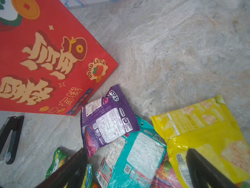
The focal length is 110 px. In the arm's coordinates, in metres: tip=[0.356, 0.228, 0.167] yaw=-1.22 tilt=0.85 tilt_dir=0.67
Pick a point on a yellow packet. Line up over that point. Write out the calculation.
Yellow packet: at (206, 130)
Spot straight below the gripper: (157, 142)
Offset right in the picture ≈ 0.082 m
Offset up in the picture ≈ 0.020 m
Picture right, in the arm's axes = (cos(yaw), sin(yaw)) = (cos(-1.22), sin(-1.22)) = (0.344, -0.939)
Picture up, in the arm's axes = (-sin(yaw), cos(yaw)) = (0.939, 0.344)
Move = offset right × picture right + offset up × picture up = 0.082 × (0.344, -0.939) + 0.020 × (0.939, 0.344) = (0.047, -0.070) m
Target = tip + move = (0.356, 0.228) + (0.047, -0.070) = (0.403, 0.158) m
Length of the move = √(0.047² + (-0.070)²) = 0.084 m
Lined up to begin with (within 0.02 m)? 0.084 ≥ 0.02, so no
